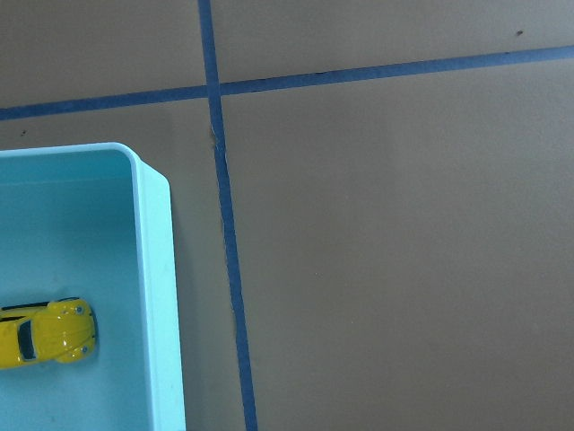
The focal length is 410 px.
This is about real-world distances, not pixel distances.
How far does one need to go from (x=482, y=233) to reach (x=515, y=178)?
54 millimetres

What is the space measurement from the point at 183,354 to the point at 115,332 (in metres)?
0.06

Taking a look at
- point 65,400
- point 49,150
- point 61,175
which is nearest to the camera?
point 49,150

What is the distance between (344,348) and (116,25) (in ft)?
1.08

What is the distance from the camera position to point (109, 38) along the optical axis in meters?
0.34

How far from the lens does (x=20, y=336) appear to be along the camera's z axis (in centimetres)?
30.9

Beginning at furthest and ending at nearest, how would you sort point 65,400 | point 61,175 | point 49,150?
1. point 65,400
2. point 61,175
3. point 49,150

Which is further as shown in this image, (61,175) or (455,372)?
(455,372)

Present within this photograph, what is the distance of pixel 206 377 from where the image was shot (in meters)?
0.35

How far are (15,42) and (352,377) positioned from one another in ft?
1.29

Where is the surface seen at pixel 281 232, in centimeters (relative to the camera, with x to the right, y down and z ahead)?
(-0.6, 1.5, 34.6)

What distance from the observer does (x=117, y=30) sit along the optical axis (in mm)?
342

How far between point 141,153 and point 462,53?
0.28 meters

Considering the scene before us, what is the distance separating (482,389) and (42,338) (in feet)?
1.17

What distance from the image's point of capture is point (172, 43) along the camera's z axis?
34.3cm

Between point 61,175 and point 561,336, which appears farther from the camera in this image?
point 561,336

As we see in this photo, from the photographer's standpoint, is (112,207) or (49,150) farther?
(112,207)

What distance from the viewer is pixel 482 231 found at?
1.140ft

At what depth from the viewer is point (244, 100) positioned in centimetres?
34.4

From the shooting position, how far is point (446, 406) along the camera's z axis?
34.8cm

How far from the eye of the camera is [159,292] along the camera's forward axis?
0.922 ft

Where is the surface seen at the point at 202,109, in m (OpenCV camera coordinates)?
(-0.071, -0.086, 0.344)

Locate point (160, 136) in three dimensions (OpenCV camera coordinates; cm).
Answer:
(-10.6, -6.4, 34.4)
